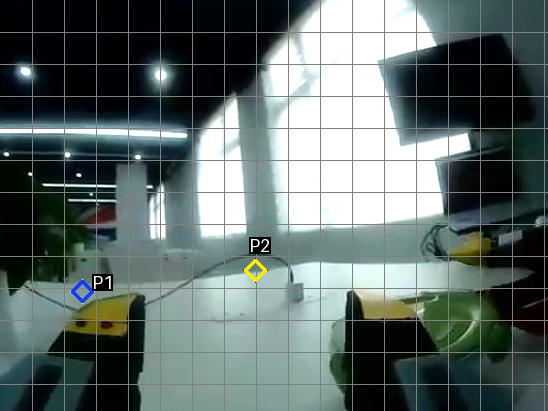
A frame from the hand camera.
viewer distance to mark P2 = 2847 mm
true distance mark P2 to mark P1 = 2200 mm
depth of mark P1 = 727 mm
